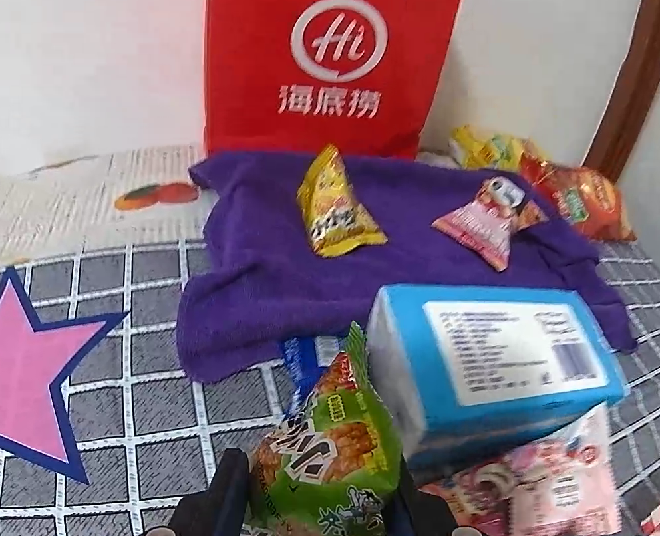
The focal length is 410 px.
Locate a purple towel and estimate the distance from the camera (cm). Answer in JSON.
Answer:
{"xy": [386, 267], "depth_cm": 32.4}

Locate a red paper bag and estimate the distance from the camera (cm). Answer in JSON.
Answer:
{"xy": [326, 34], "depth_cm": 32.1}

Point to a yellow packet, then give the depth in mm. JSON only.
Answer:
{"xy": [336, 207], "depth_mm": 319}

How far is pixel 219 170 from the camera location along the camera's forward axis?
34.9 cm

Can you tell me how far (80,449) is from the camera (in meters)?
0.176

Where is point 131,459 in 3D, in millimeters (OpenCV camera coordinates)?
(-105, 97, 179)

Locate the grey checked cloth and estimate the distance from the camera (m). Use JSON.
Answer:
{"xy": [133, 320], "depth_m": 0.249}

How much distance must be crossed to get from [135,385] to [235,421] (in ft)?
0.215

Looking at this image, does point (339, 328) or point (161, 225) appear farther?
point (161, 225)

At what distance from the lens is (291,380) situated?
0.234 metres

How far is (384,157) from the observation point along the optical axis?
1.406 feet

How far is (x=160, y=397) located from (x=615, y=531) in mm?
295

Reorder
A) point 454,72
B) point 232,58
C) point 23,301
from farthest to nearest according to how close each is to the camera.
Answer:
point 454,72 > point 232,58 > point 23,301

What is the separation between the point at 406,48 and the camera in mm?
346

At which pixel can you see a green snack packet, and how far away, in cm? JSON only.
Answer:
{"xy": [339, 420], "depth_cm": 10.2}

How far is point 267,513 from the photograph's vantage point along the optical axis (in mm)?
96

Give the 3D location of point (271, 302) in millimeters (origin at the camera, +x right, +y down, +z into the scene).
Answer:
(-33, 19, 229)

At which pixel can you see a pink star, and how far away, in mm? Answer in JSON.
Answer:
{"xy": [0, 380], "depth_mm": 194}

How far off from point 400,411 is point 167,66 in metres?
0.429

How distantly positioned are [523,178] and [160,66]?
1.409ft

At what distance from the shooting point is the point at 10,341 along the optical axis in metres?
0.217

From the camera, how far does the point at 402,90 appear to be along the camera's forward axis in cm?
37.9

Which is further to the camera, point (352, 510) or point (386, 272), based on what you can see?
point (386, 272)
